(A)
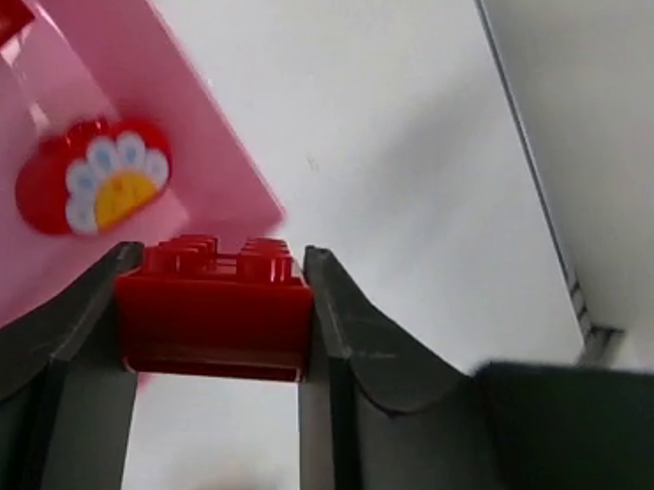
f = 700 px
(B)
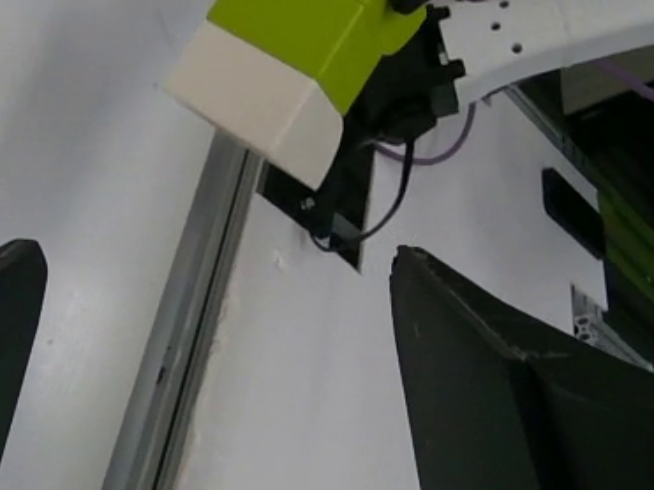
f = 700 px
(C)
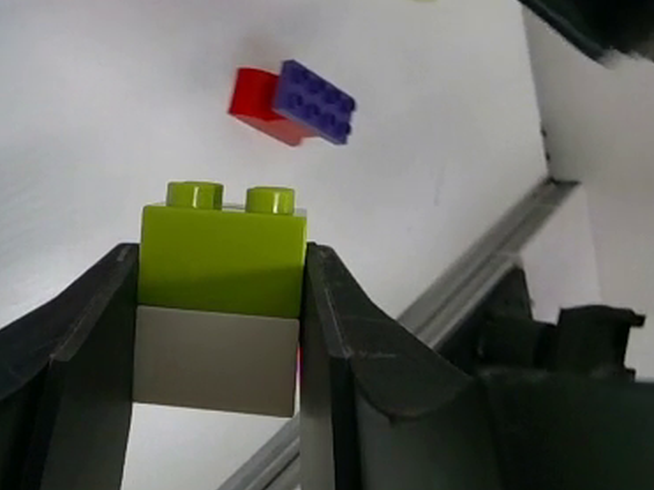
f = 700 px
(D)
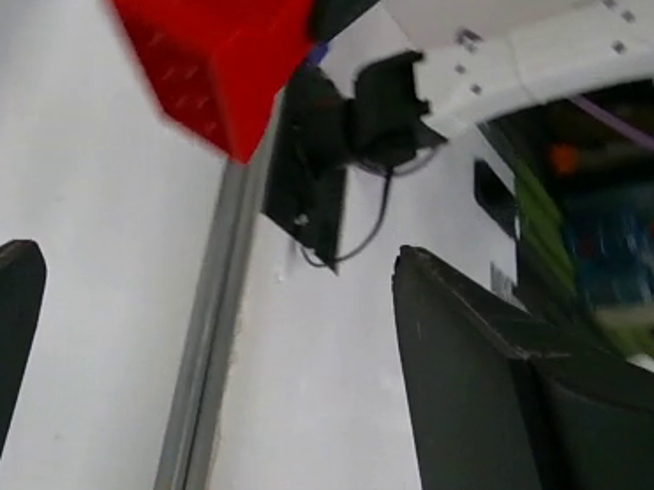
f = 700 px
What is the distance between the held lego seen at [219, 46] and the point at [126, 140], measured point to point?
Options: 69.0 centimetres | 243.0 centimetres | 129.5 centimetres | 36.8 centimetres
36.8 centimetres

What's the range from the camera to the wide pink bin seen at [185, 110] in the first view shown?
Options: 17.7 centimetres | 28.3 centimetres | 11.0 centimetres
28.3 centimetres

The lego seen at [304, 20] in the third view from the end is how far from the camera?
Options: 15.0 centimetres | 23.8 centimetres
15.0 centimetres

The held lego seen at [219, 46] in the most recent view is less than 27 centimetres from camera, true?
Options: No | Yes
Yes

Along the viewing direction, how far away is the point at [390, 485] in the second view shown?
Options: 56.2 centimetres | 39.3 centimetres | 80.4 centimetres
56.2 centimetres

